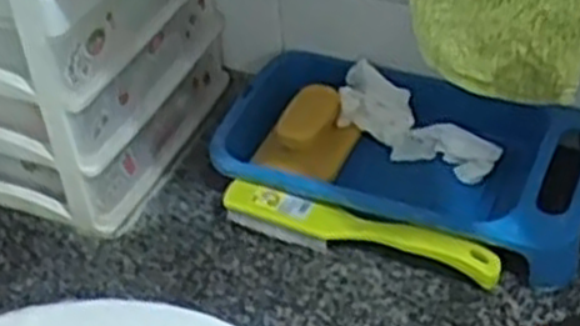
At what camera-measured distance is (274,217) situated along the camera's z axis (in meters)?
0.807

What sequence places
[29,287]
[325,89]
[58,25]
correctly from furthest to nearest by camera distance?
[325,89], [29,287], [58,25]

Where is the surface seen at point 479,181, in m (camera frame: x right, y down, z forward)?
(0.166, 0.016, 0.850)

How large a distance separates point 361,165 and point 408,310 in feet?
0.562

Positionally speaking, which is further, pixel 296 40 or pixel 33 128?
pixel 296 40

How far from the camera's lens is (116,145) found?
0.820 metres

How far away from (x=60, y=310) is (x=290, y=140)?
24.4 centimetres

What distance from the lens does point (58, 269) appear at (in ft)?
2.683

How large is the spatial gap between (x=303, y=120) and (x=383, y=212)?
0.132 metres

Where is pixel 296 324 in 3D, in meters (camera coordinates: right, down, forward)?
(0.005, 0.126, 0.754)

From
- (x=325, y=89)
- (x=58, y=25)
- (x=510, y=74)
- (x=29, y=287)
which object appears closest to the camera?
(x=510, y=74)

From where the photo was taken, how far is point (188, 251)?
0.820m

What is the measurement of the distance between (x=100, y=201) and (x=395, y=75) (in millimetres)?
292

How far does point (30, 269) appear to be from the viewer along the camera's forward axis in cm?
82.0

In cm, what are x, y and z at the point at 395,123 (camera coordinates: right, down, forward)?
(9.8, -3.7, 89.9)

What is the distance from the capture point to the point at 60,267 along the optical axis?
0.819 m

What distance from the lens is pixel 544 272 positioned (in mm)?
758

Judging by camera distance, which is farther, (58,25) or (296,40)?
(296,40)

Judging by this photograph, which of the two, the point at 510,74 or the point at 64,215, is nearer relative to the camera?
the point at 510,74

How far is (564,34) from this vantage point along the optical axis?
20.52 inches

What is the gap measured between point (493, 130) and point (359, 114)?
4.85 inches

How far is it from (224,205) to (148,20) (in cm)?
16.6

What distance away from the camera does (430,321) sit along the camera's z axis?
74.8 centimetres
